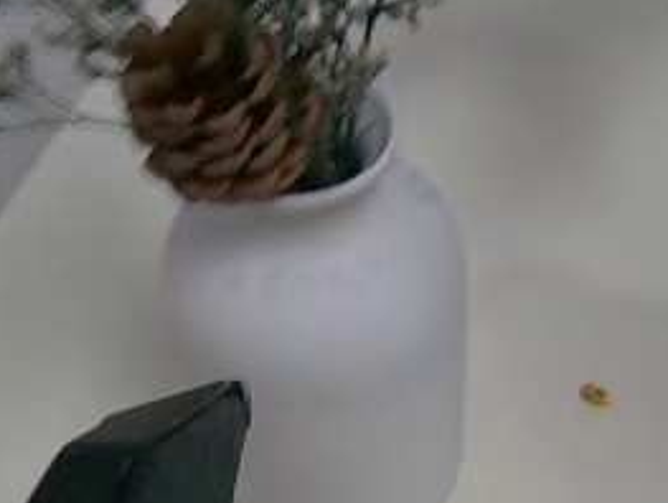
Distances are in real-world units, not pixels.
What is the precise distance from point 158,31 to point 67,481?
143 mm

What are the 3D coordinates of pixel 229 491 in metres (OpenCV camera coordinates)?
(-0.010, 0.024, 0.100)

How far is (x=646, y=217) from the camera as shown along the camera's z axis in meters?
0.381

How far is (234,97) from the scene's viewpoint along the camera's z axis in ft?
0.657

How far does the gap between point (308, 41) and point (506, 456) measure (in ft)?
0.548

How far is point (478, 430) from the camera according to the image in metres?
0.326

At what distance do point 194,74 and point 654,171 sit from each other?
0.251 metres

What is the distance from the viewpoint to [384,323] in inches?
9.20

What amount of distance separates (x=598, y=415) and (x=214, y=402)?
0.826 feet

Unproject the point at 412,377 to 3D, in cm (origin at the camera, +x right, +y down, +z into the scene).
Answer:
(2.0, 3.1, 24.8)

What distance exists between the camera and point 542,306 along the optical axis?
1.171 feet

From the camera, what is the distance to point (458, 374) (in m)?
0.272

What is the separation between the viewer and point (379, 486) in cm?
27.5

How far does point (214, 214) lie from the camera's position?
0.232 metres

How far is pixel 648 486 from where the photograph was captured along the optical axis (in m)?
0.306

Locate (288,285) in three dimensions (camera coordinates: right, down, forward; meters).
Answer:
(-0.010, 0.008, 0.227)

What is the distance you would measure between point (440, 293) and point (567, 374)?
11.4 cm
